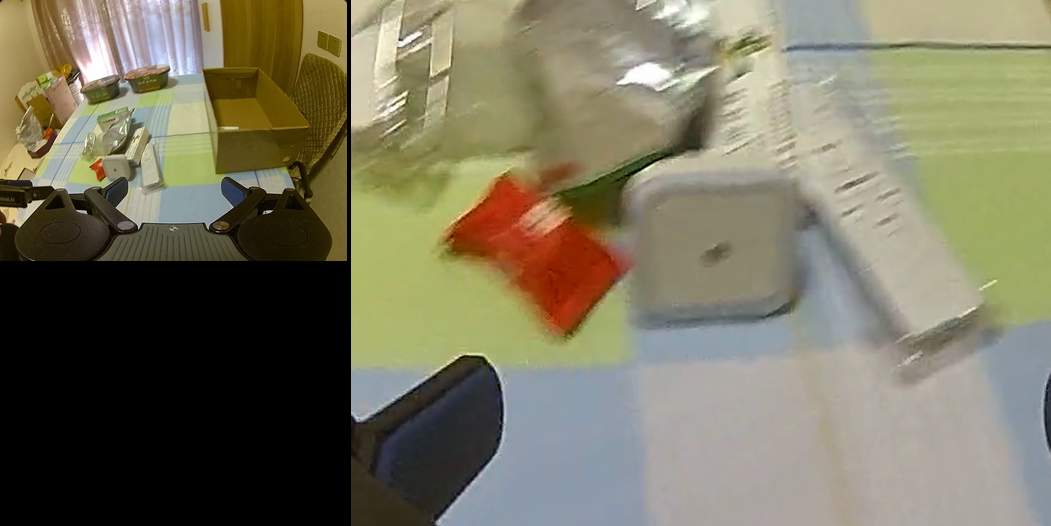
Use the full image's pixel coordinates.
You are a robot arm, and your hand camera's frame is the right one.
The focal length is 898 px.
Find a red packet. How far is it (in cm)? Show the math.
Location: (539, 250)
Edge pixels: (509, 285), (567, 211)
Size in the image = √((567 - 509)² + (285 - 211)²) = 94 px
True size ≈ 3.8 cm
Distance = focal length × true size / size in the image = 898 × 3.8 / 94 = 36.3 cm
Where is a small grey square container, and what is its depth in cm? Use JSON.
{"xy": [711, 248], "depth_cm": 33.4}
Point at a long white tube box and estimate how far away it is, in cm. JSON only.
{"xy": [893, 212], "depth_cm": 38.6}
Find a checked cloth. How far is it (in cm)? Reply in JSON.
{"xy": [795, 502], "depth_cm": 31.2}
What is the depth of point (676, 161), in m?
0.327
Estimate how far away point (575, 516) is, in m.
0.292
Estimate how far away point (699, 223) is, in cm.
32.9
